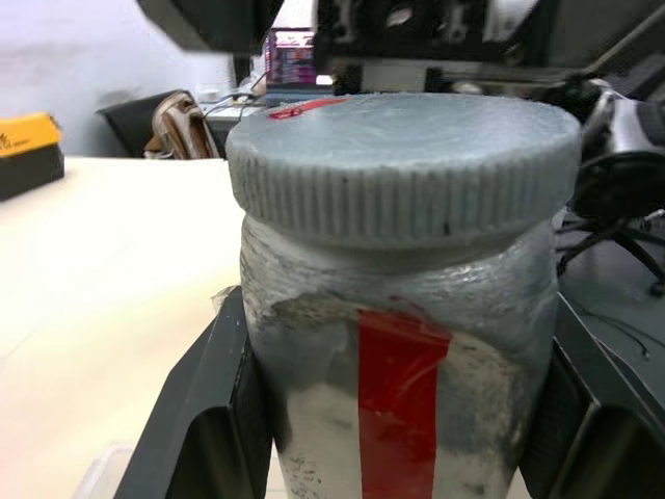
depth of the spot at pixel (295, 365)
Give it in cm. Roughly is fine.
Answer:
The camera is 6 cm from the spot at pixel (295, 365).
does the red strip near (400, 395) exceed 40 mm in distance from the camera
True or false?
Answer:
True
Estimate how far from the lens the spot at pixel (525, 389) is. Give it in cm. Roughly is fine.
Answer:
It's 6 cm away.
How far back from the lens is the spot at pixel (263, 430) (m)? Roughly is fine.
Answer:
Roughly 0.07 m from the viewpoint.
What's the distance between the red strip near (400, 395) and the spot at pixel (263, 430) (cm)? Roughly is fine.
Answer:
Estimated: 3 cm.
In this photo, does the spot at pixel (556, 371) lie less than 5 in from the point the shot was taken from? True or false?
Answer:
True
